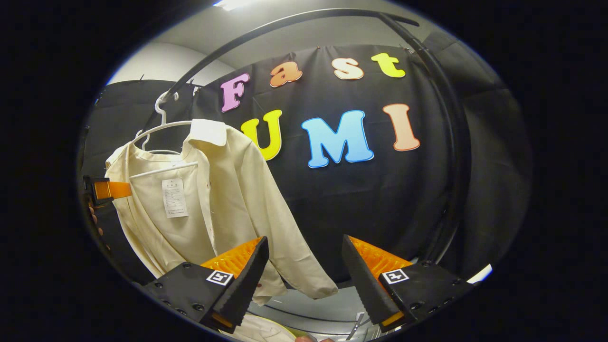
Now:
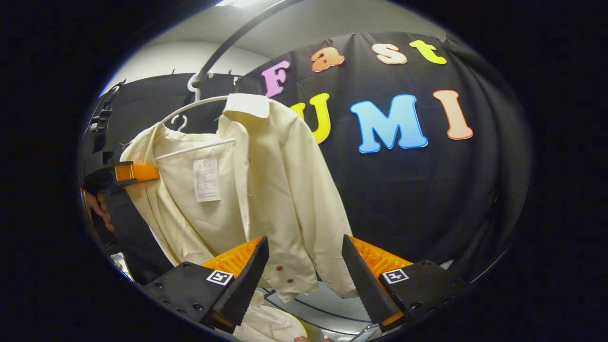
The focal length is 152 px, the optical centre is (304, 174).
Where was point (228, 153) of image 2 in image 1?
[191, 174]
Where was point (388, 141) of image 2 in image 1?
[336, 156]
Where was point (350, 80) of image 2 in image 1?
[304, 96]
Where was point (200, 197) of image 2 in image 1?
[170, 214]
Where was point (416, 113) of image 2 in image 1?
[364, 128]
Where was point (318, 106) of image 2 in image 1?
[270, 123]
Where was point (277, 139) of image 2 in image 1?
[233, 163]
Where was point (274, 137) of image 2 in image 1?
[230, 161]
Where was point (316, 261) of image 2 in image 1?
[278, 266]
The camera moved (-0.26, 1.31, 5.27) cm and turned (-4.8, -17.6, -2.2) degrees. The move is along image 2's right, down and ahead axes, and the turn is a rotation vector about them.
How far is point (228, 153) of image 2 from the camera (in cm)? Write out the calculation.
Same point in image 1: (191, 174)
Lens distortion: too large to triangulate
Depth: about 25.9 cm
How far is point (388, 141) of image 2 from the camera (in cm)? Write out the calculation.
Same point in image 1: (336, 156)
Lens distortion: too large to triangulate
Depth: about 68.1 cm
